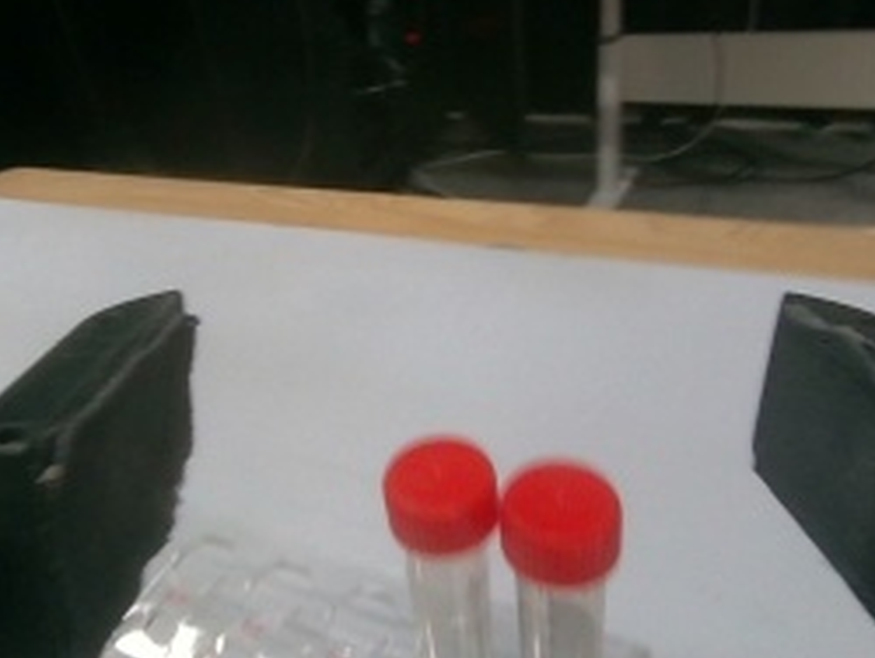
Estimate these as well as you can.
the red cap seen at (x=442, y=477) camera range:
14 cm
required jaw opening for the red cap seen at (x=442, y=477):
2 cm
